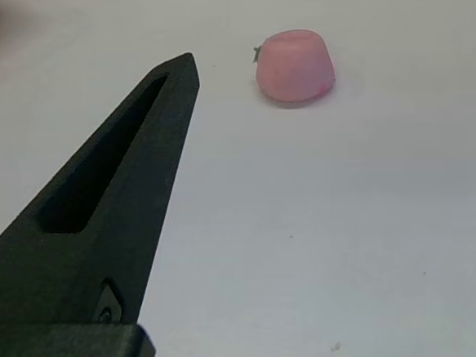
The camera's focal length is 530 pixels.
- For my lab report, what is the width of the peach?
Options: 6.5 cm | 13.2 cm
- 6.5 cm
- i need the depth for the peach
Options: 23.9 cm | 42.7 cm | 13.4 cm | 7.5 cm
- 42.7 cm
